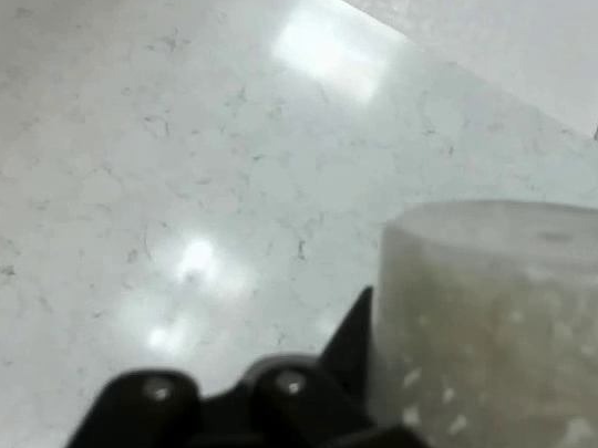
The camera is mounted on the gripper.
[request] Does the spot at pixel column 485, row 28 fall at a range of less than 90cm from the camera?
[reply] yes
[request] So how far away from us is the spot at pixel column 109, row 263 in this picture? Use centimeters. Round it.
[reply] 44cm
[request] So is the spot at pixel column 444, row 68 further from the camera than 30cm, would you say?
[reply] yes
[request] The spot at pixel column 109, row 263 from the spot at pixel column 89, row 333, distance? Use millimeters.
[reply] 39mm
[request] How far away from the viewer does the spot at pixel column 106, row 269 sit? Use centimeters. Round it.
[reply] 44cm
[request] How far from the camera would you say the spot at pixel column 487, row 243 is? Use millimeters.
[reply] 124mm
